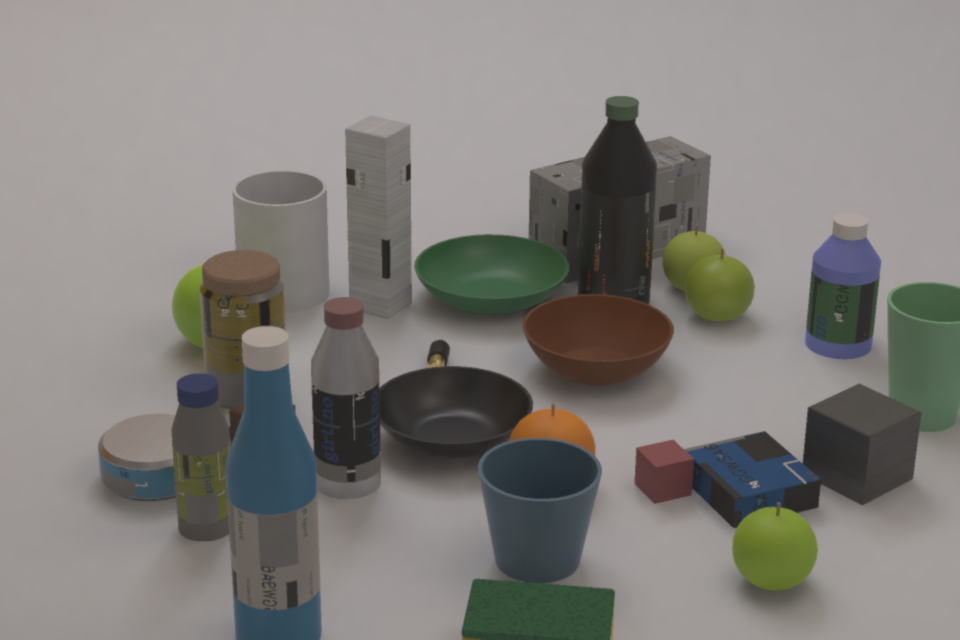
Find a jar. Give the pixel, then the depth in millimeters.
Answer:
(234, 310), 1583 millimeters

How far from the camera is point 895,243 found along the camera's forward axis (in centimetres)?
195.6

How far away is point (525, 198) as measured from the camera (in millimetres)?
2054

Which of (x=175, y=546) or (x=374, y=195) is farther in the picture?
(x=374, y=195)

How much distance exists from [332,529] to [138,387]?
0.951 feet

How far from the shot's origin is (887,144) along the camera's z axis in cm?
220.7

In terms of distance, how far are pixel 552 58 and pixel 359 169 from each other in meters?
0.79

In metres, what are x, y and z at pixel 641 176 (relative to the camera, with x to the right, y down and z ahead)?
(0.146, -0.130, 1.748)

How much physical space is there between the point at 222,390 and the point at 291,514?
14.44 inches

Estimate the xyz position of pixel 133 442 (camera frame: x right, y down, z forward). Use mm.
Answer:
(-271, 96, 1511)

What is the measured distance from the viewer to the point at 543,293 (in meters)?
1.77

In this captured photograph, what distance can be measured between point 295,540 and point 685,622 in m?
0.29

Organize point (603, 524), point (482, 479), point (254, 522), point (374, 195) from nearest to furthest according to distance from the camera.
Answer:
point (254, 522), point (482, 479), point (603, 524), point (374, 195)

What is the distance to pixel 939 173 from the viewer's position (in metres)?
2.13

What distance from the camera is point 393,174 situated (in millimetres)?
1736

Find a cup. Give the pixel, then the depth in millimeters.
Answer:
(925, 351), 1568 millimeters

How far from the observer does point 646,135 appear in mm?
2226

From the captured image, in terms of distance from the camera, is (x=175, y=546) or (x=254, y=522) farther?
(x=175, y=546)

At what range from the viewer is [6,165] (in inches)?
83.70
